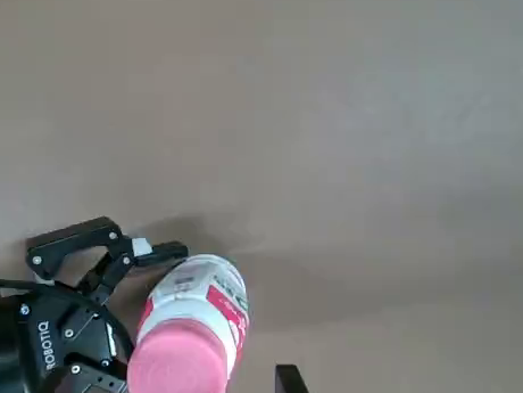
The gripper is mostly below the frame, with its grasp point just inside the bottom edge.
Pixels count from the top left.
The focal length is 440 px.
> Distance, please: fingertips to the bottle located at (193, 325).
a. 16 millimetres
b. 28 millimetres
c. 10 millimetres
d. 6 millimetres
b
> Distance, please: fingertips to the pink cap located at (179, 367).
12 millimetres
